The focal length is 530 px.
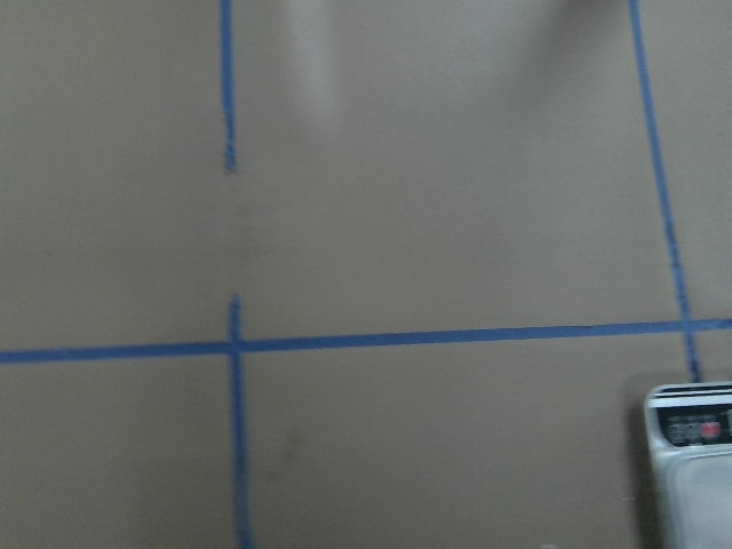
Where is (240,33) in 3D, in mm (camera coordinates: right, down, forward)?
(-111, -216, 471)

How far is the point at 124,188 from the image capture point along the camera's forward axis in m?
0.437

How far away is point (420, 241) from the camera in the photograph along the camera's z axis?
461mm

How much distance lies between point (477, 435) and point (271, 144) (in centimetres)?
30.1

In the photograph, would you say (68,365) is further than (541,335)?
No

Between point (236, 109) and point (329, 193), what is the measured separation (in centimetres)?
10.9

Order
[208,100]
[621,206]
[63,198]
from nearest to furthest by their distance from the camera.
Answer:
[63,198]
[208,100]
[621,206]

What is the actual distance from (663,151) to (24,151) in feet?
1.856

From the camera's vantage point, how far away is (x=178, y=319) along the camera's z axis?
1.396ft

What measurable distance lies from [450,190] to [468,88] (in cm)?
10.0

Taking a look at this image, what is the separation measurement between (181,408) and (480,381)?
24.3 cm

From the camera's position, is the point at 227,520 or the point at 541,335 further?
the point at 541,335

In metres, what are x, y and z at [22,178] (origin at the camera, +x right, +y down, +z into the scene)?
(-0.278, -0.080, 0.427)

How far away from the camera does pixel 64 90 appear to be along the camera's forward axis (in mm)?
443

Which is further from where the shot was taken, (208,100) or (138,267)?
(208,100)

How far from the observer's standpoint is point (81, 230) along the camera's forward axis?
16.81 inches

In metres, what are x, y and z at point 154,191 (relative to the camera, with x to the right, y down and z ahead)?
(-0.175, -0.071, 0.439)

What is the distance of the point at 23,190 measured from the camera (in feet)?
1.398

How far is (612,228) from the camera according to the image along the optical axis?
1.592 ft

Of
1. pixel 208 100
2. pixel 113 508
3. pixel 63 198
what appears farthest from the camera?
pixel 208 100

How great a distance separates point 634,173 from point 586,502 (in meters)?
0.298

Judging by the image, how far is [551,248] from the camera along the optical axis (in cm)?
47.5

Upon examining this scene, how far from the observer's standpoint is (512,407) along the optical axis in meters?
0.447
